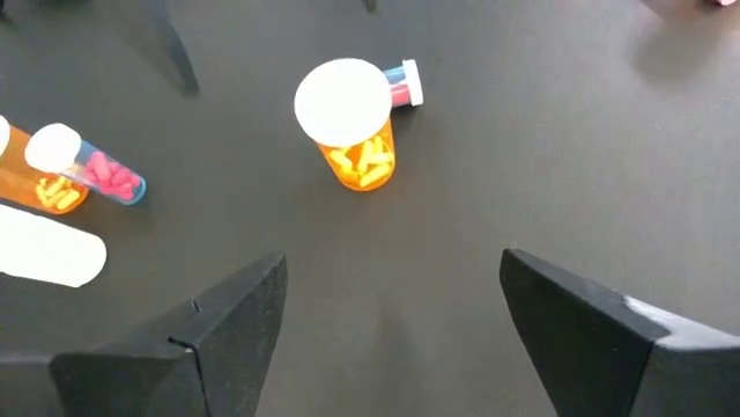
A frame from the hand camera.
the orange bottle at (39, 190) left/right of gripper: Left
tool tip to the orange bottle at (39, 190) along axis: 13.6 cm
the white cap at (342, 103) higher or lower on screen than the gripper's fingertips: Higher
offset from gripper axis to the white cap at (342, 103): Left 2.2 cm and up 4.0 cm
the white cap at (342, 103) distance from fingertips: 9.4 cm
